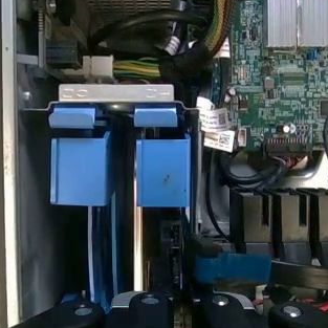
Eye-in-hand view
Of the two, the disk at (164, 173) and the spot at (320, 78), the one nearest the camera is the disk at (164, 173).
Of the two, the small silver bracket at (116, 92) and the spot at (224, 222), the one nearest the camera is the small silver bracket at (116, 92).
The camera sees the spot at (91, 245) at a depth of 18.9 cm.
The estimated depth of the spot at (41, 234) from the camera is 17.6 cm.
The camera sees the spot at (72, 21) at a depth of 19.1 cm.
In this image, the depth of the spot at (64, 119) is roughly 15.3 cm.
